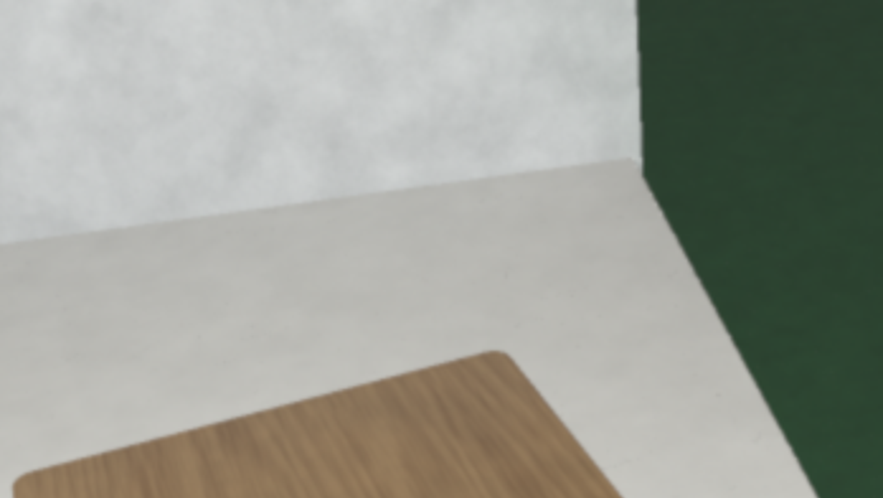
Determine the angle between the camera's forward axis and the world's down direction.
64°
